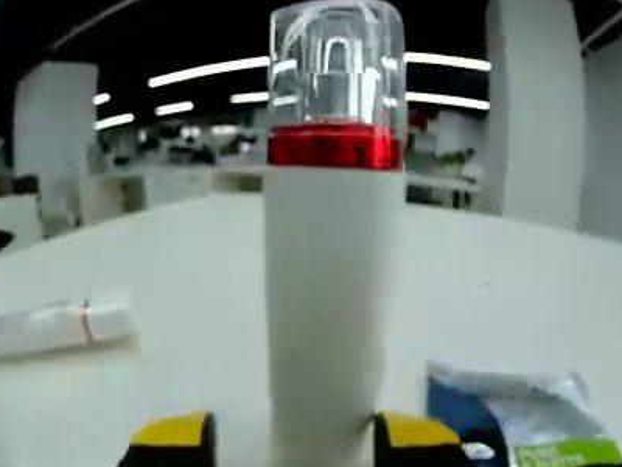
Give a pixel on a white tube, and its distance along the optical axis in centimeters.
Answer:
[39,330], 16.0 centimeters

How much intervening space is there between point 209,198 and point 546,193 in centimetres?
241.4

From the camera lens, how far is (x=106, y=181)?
2.983 meters

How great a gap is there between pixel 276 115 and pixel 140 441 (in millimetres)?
99

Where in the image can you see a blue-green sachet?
[552, 466]

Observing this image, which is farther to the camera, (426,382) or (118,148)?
(118,148)

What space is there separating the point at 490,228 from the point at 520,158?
1.991 m

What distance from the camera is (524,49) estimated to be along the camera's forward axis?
6.197ft

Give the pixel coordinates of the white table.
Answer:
(195,257)

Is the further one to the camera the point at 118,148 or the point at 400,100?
the point at 118,148

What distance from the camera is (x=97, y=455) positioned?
100mm

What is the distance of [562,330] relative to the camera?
0.219 meters

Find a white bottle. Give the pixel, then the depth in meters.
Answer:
[331, 308], 0.082 meters

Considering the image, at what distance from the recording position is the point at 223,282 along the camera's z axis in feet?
1.020

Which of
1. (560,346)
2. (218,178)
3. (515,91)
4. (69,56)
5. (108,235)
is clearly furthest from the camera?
(69,56)

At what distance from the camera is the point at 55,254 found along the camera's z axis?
1.296 feet

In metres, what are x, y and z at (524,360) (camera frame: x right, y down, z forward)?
(0.151, 0.083, 0.183)

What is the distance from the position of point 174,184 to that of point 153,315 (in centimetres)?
276.8

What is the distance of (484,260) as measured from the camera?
404 millimetres

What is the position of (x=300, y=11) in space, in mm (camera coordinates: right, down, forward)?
(-2, -55, 68)

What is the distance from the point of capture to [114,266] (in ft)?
1.130
